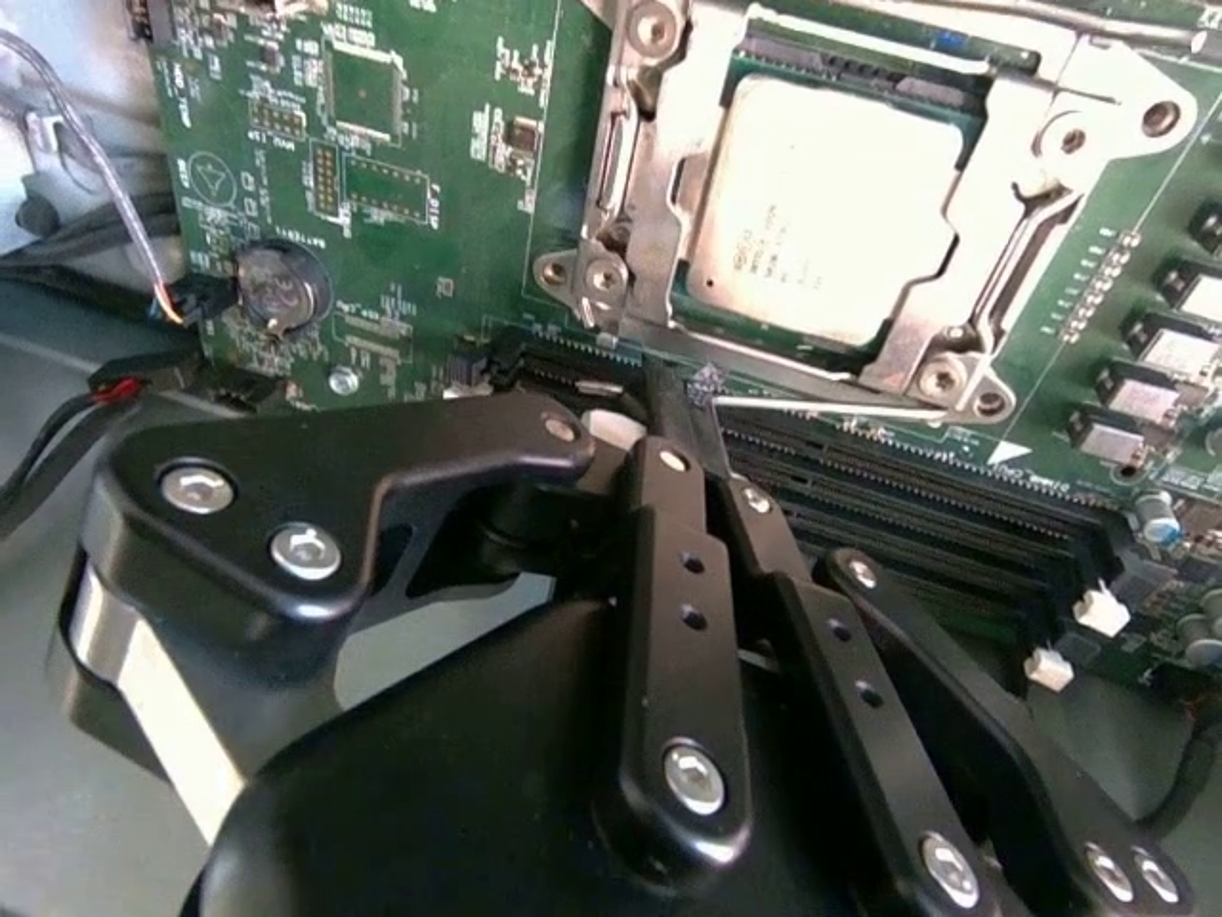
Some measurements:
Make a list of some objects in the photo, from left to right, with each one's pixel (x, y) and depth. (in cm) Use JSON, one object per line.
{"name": "black cable connector", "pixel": [117, 388], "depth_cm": 19.0}
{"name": "thin white wire", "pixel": [134, 226], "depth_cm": 16.2}
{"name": "black cable connector", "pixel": [195, 297], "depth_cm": 18.2}
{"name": "green circuit board", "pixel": [428, 153], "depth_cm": 15.6}
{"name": "metal CPU socket bracket", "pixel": [1083, 102], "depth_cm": 11.6}

